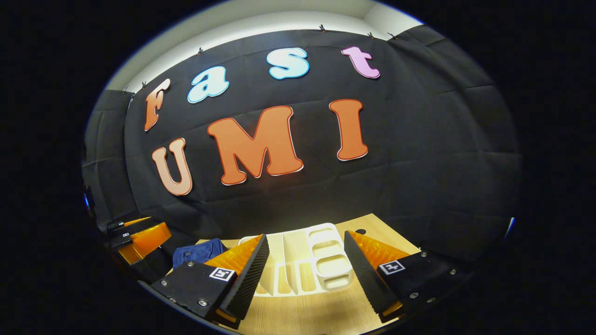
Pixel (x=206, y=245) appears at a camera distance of 49.8 centimetres.
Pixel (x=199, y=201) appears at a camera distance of 59.1 centimetres.
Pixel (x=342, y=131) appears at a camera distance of 59.7 centimetres.
